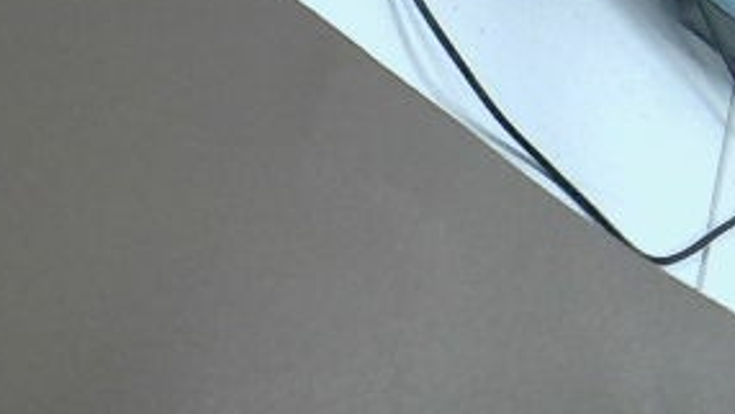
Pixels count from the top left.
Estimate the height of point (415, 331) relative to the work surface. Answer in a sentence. Its height is 0 millimetres.
